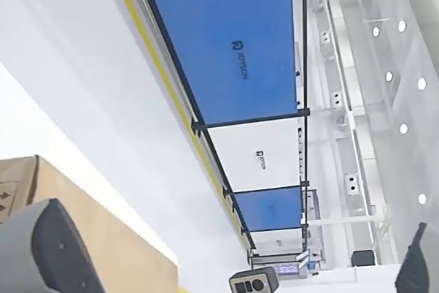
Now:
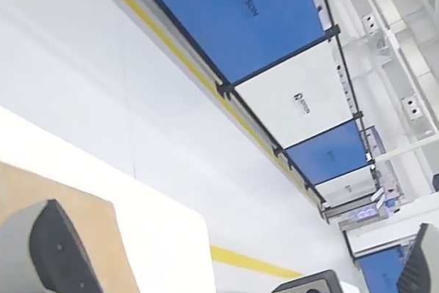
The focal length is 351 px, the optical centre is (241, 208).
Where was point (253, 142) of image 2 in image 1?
[208, 179]
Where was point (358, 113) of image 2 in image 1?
[305, 182]
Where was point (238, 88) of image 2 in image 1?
[210, 130]
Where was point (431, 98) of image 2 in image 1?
[369, 181]
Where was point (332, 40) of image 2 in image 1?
[301, 117]
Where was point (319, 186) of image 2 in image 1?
[253, 233]
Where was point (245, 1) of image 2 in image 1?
[240, 63]
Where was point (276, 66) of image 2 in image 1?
[249, 121]
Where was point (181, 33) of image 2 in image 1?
[177, 69]
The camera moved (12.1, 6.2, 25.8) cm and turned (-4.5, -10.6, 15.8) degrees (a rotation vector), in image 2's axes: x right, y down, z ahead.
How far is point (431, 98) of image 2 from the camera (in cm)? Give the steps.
Match in image 1: (369, 181)
Lens distortion: small
With the camera's turn undone = (369, 181) rotated by (4.5, 10.6, -15.8) degrees = (432, 103)
Shift in y = 103 − 98 = 5 px, too small to triangulate
Depth ≈ 619.5 cm
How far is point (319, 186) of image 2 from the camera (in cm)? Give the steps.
Match in image 1: (253, 233)
Lens distortion: small
With the camera's turn undone = (253, 233) rotated by (4.5, 10.6, -15.8) degrees = (321, 193)
Shift in y = 193 − 186 = 7 px, too small to triangulate
Depth ≈ 522.4 cm
